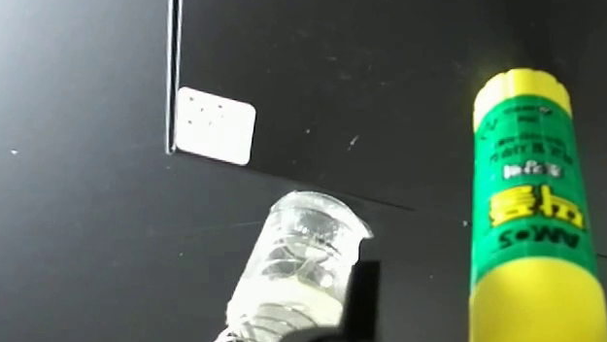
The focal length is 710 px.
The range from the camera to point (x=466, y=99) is 22.4 cm.
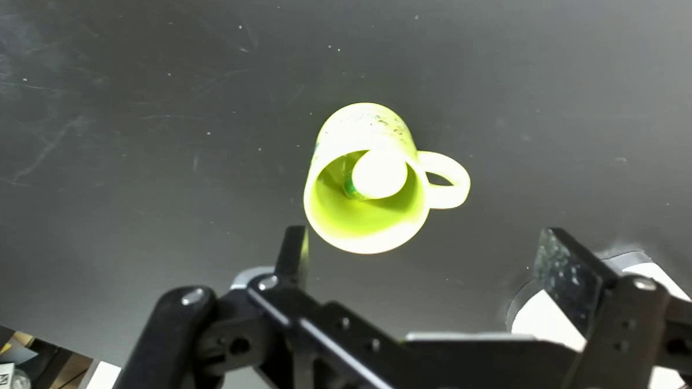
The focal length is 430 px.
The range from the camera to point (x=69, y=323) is 48.7 cm.
